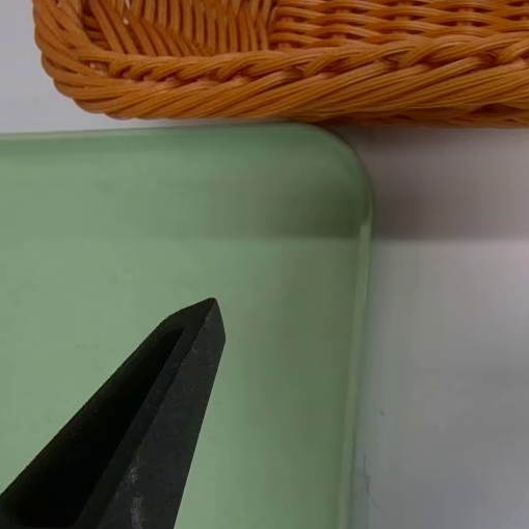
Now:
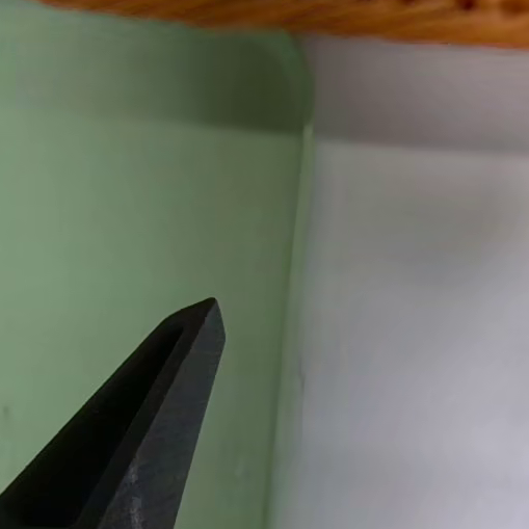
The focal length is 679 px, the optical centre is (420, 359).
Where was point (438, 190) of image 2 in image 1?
[498, 277]
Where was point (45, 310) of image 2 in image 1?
hidden
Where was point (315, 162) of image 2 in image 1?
[374, 261]
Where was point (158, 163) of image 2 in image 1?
[229, 275]
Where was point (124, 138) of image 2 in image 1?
[199, 256]
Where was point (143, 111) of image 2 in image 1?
[218, 230]
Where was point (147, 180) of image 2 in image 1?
[218, 291]
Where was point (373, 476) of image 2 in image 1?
out of view
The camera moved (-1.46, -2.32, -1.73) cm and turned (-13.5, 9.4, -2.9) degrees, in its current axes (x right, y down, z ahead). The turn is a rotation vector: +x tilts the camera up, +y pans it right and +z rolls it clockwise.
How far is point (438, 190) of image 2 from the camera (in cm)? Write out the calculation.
Same point in image 1: (498, 277)
Lens distortion: small
Corrected for the turn = (498, 277) rotated by (13.5, -9.4, 2.9) degrees = (396, 109)
Shift in y = 109 - 190 = -81 px
Pixels from centre = 109 - 359 = -250 px
Depth = (focal length × move down - pixels from centre × move ahead) / shift = (679 × (-2.32) - (-250) × (-1.73)) / (-81) = (-1575.28 - 432.5) / (-81) = -2007.78 / (-81) = 24.8 cm
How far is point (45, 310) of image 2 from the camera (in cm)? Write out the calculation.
Same point in image 1: hidden, so can't triangulate
Depth ≈ 24.8 cm
